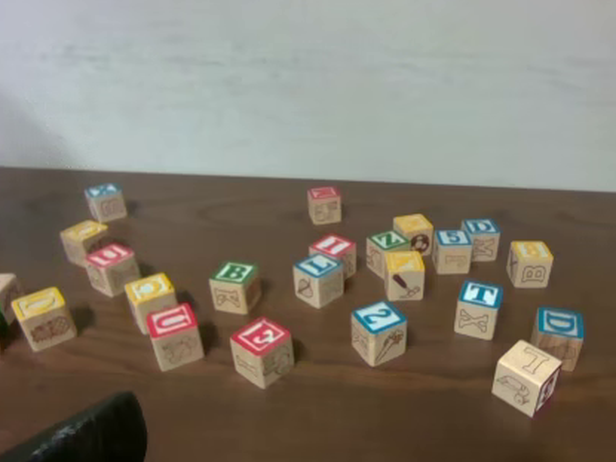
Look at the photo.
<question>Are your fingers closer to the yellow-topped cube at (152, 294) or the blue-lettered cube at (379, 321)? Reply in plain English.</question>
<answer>closer: the blue-lettered cube</answer>
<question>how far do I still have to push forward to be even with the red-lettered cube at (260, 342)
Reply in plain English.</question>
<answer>I'd say 0.191 metres.</answer>
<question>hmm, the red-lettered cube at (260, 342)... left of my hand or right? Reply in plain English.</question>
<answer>Left for the red-lettered cube at (260, 342).</answer>
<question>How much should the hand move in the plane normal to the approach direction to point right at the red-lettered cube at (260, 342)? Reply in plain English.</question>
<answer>It's 0.079 metres left and 0.109 metres down.</answer>
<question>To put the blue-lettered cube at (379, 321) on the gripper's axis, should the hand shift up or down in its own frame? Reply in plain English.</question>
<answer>You'd move down.</answer>
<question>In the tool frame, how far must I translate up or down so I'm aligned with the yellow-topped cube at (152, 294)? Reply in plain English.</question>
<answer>The gripper should go 0.101 metres down.</answer>
